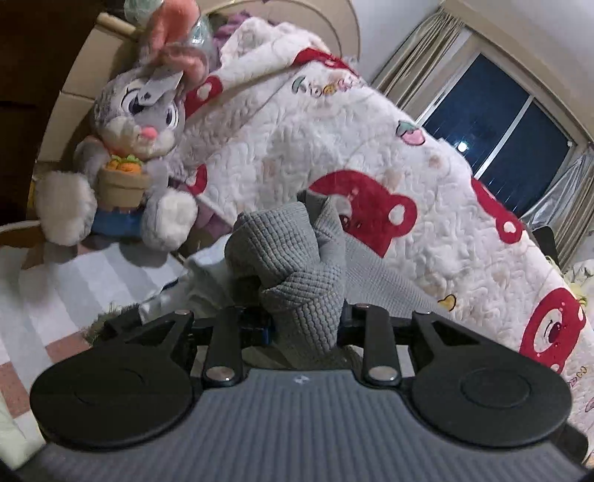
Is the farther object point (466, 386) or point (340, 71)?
point (340, 71)

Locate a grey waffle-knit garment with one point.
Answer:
(293,260)

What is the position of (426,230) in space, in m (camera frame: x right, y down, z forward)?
(0.197, -0.002, 0.401)

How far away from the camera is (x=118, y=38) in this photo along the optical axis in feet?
1.120

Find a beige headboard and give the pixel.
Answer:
(74, 74)

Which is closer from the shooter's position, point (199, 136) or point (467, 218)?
point (467, 218)

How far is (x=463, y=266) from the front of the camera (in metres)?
0.399

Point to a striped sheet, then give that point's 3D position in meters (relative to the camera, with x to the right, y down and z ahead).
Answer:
(74, 282), at (-0.380, 0.085, 0.341)

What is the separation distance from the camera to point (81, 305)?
1.055ft

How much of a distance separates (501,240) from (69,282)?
2.459 ft

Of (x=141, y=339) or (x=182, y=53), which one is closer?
(x=141, y=339)

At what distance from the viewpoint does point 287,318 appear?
0.341ft

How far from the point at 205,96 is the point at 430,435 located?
0.646m

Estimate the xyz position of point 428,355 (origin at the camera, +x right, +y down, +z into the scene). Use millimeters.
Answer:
(38, 37, 70)

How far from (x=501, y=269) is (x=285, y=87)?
0.558m

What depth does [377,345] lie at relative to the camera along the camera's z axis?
0.247ft

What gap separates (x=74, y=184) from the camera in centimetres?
30.0

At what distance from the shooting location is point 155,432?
0.126ft

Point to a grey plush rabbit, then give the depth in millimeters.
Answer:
(137, 122), 387 millimeters

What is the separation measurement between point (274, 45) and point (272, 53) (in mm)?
25

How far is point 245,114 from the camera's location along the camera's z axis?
0.536 metres

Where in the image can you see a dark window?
(501, 119)
